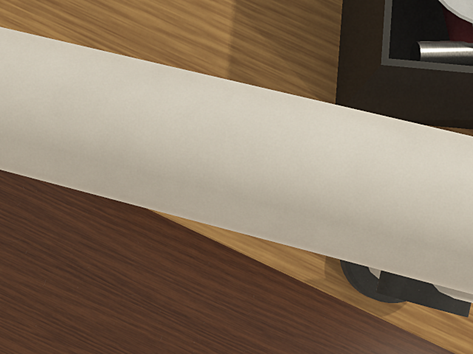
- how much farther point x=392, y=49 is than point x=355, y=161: 522 mm.
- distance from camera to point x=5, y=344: 1426 mm.
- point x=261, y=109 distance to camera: 248 mm.
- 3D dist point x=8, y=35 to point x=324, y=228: 154 mm.
